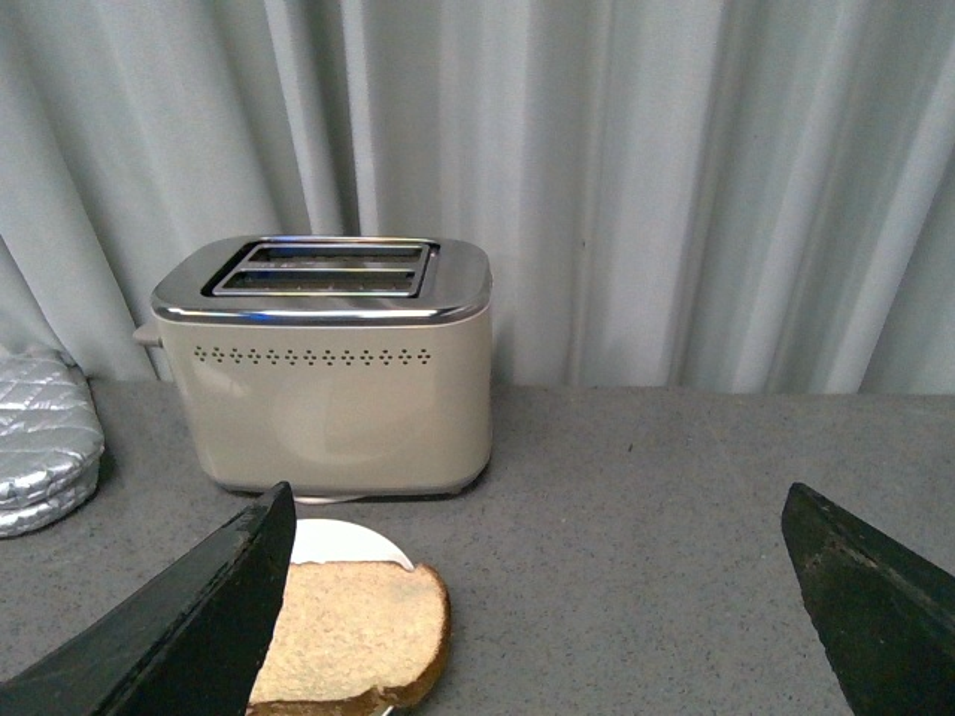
Operator: Which vertical edge of the picture, left or right, is furthest from the toaster?
Robot: Right.
Operator: If the robot grabbed at the view's centre and missed the toaster, on which side of the toaster did that attempt land, left or right?
Robot: Right.
